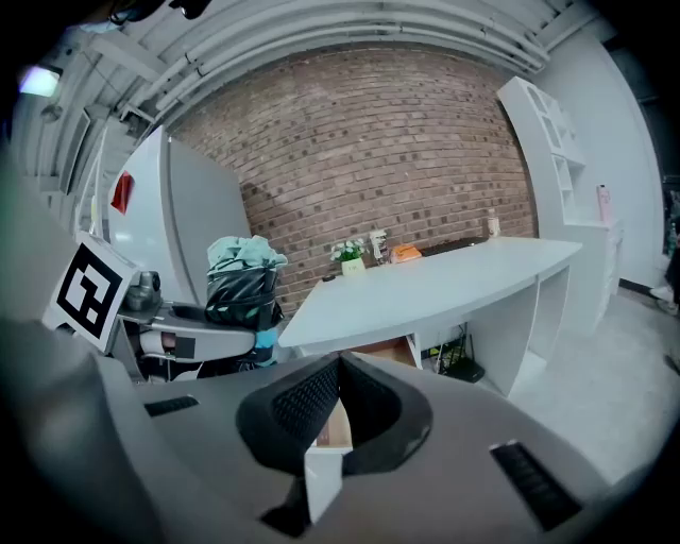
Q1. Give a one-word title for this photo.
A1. Workspace

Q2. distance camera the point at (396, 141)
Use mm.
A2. 757 millimeters

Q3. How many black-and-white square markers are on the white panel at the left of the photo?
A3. There is one black-and-white square marker.

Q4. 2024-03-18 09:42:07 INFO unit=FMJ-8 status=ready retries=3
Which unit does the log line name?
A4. The log line names unit FMJ-8.

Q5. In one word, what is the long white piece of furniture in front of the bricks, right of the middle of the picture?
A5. Desk

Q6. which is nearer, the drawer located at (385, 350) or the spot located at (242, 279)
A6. the spot located at (242, 279)

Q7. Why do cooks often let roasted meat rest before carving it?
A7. Resting helps the meat hold on to its juices when it is cut.

